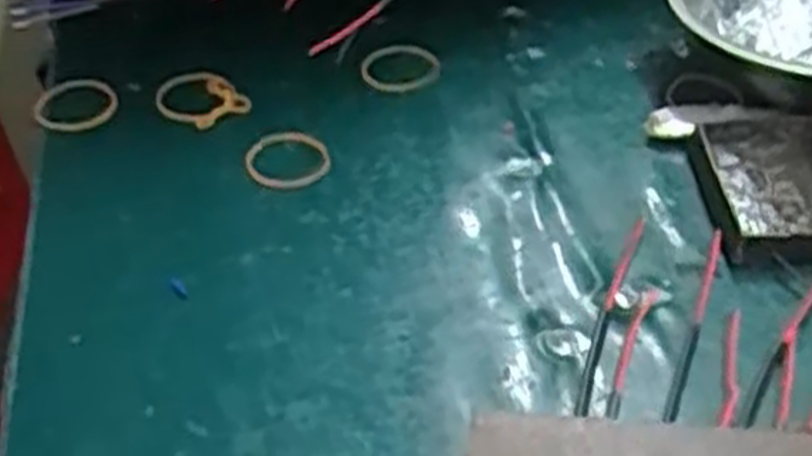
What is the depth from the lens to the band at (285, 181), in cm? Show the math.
Opposite edges: (243, 161), (331, 161)
Actual size across the line of sight ≈ 3.5 cm
Apparent size = 331 - 243 = 88 px
Focal length ≈ 1130 px
Depth = focal length × actual size / apparent size = 1130 × 3.5 / 88 = 44.9 cm
